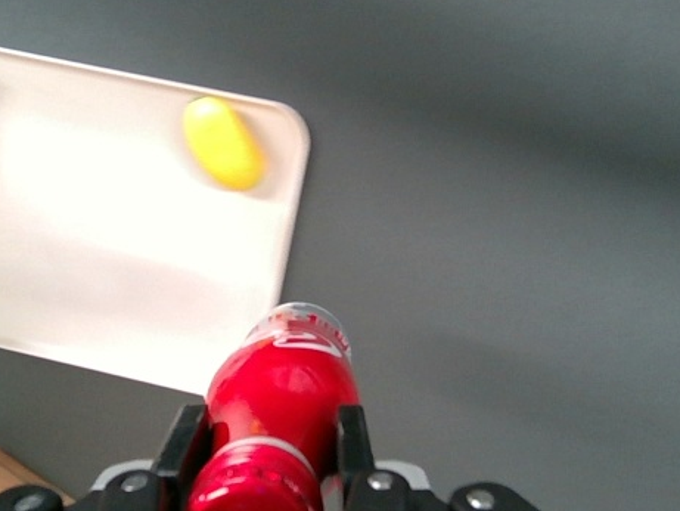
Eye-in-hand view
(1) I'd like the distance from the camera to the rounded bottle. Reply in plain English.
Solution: Close to 11.7 centimetres.
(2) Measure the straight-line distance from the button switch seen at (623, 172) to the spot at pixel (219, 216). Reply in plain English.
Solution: There isn't a button switch in this view.
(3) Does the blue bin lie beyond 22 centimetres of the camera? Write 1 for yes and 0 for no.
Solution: I don't see the blue bin anywhere in the frame.
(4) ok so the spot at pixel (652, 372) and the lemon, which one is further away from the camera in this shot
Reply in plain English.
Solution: The spot at pixel (652, 372) is further.
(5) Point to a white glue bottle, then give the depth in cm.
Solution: I can't find the white glue bottle in this picture.
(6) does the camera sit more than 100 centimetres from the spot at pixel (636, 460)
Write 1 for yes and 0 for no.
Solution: 0
